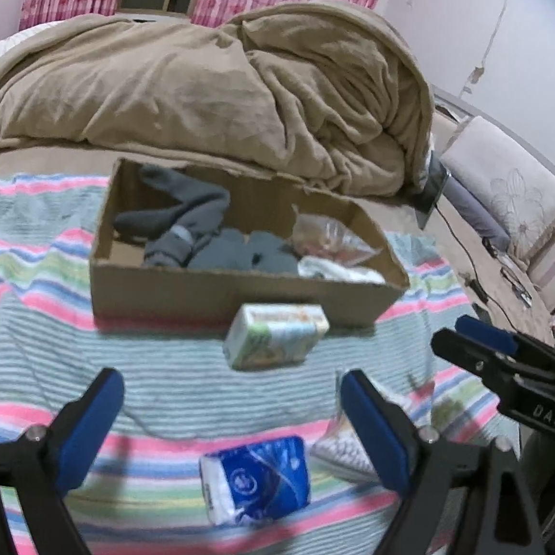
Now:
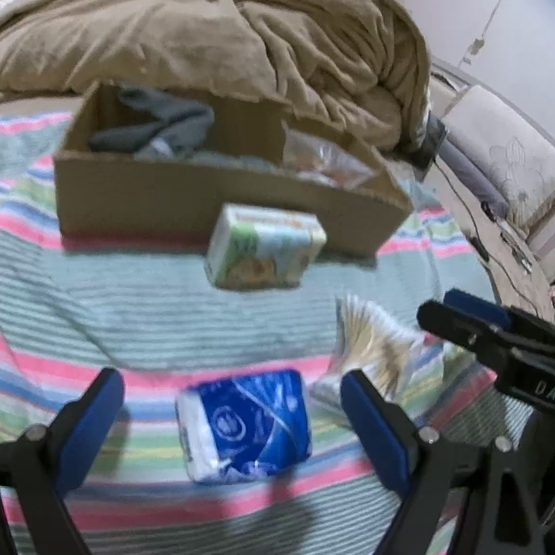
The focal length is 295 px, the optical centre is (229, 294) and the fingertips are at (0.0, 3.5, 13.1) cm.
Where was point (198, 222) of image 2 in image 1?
[217, 311]
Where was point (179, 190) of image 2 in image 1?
[203, 291]
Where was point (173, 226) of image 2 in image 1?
[196, 315]
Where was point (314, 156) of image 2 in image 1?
[321, 235]
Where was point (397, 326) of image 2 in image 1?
[389, 392]
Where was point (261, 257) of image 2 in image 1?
[273, 347]
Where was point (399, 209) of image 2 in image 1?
[397, 290]
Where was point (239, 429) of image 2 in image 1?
[251, 485]
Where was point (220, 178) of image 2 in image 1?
[239, 282]
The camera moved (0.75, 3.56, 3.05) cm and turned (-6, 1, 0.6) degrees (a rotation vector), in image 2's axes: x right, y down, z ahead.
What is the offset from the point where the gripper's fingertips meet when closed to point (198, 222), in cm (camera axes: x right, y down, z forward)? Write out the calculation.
In image 1: (217, 311)
Lens distortion: small
Without the rotation = (217, 311) rotated by (6, -1, -0.6) degrees = (212, 280)
Parallax in y = 280 - 222 = 58 px
Pixels from centre = 280 - 294 = -14 px
Depth = (focal length × move down - pixels from centre × move ahead) / parallax = (295 × 3.56 - (-14) × 3.05) / 58 = (1050.2 - (-42.7)) / 58 = 1092.9 / 58 = 18.8 cm
Right of the camera ≈ -2.1 cm
Down from the camera ≈ -4.7 cm
Offset = (right, down, depth) - fingertips = (-2.1, -4.7, 18.8) - (0.0, 3.5, 13.1) = (-2.1, -8.2, 5.7) cm
Between the fingers? no
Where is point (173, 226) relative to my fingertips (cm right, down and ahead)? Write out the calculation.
In image 1: (196, 315)
Lens distortion: small
Without the rotation = (196, 315) rotated by (6, -1, -0.6) degrees = (191, 284)
Parallax in y = 284 - 226 = 58 px
Pixels from centre = 284 - 294 = -10 px
Depth = (focal length × move down - pixels from centre × move ahead) / parallax = (295 × 3.56 - (-10) × 3.05) / 58 = (1050.2 - (-30.5)) / 58 = 1080.7 / 58 = 18.6 cm
Right of the camera = (x - centre x) × depth / focal length = (173 - 229) × 18.6 / 295 = -3.5 cm
Down from the camera = (y - centre y) × depth / focal length = (226 - 294) × 18.6 / 295 = -4.3 cm
Offset = (right, down, depth) - fingertips = (-3.5, -4.3, 18.6) - (0.0, 3.5, 13.1) = (-3.5, -7.8, 5.5) cm
Between the fingers? no
